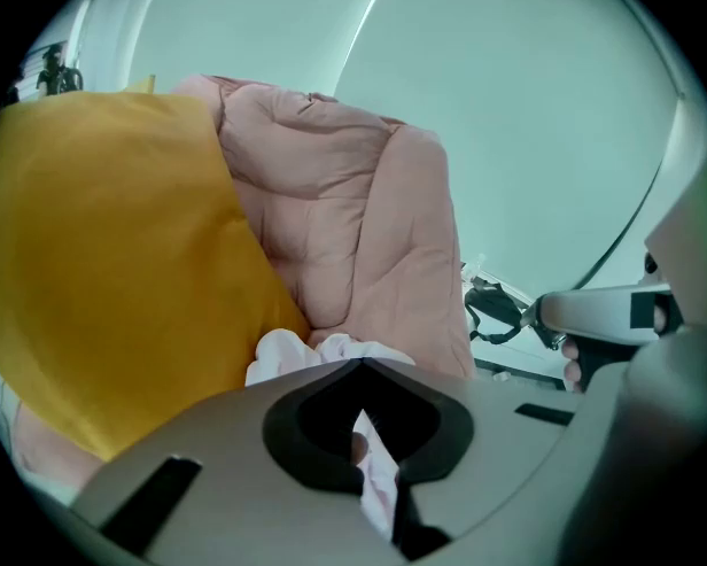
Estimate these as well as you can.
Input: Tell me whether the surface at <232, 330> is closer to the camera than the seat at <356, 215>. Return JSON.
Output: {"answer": true}
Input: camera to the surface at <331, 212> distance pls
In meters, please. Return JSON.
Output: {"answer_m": 0.352}
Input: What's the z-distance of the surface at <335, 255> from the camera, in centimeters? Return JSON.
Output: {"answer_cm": 36.1}
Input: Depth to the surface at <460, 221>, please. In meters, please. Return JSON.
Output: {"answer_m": 0.614}
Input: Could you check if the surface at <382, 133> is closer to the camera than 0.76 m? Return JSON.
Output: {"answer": true}
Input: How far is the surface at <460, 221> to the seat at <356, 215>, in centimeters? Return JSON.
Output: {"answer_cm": 50.9}
